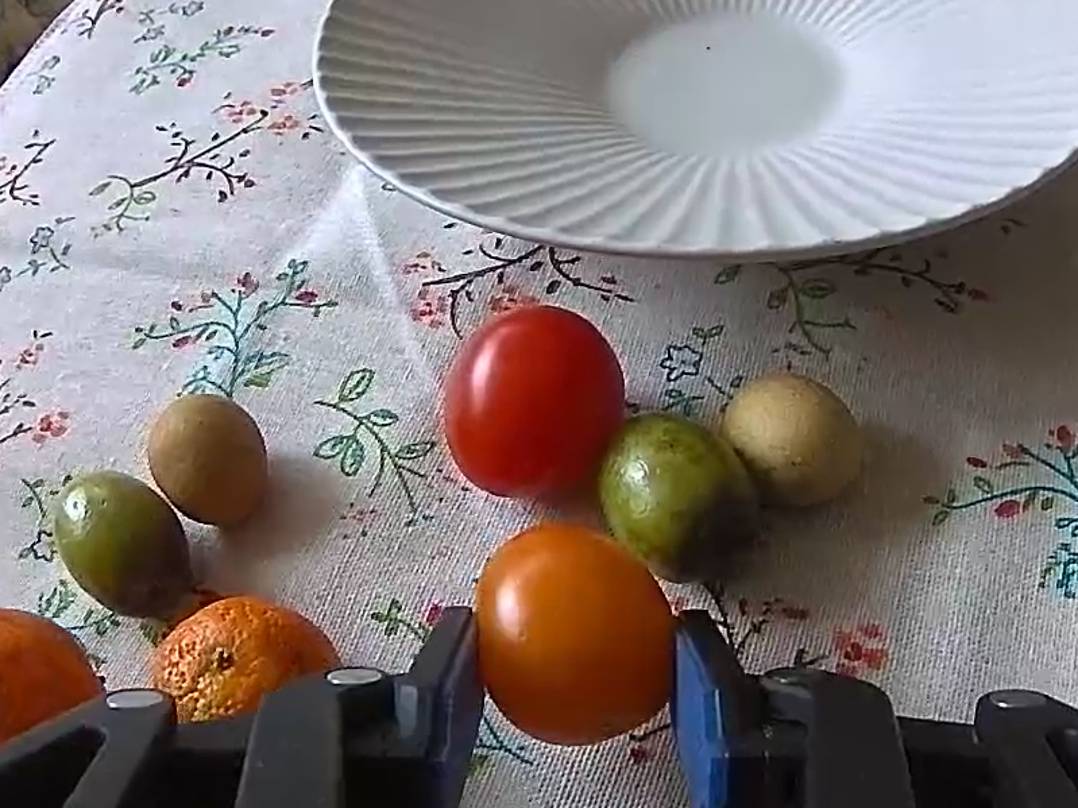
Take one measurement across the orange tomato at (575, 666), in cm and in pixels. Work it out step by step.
Actual size: about 3.2 cm
Endpoints: (575, 522), (575, 745)
Size in the image = 745 - 522 = 223 px
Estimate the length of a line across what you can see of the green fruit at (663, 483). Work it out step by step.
Actual size: about 3.0 cm
Endpoints: (612, 442), (740, 545)
Size in the image = sqrt((740 - 612)^2 + (545 - 442)^2) = 164 px
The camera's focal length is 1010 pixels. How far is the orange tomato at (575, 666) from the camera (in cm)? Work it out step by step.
Distance = focal length * actual size / size in the image = 1010 * 3.2 / 223 = 14.5 cm
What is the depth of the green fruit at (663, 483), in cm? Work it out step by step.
Distance = focal length * actual size / size in the image = 1010 * 3.0 / 164 = 18.5 cm
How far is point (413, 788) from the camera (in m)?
0.098
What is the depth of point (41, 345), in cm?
25.3
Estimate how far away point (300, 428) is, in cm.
22.2
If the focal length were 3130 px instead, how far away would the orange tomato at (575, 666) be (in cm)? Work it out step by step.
Distance = focal length * actual size / size in the image = 3130 * 3.2 / 223 = 44.9 cm
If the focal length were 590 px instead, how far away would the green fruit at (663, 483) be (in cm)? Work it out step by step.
Distance = focal length * actual size / size in the image = 590 * 3.0 / 164 = 10.8 cm
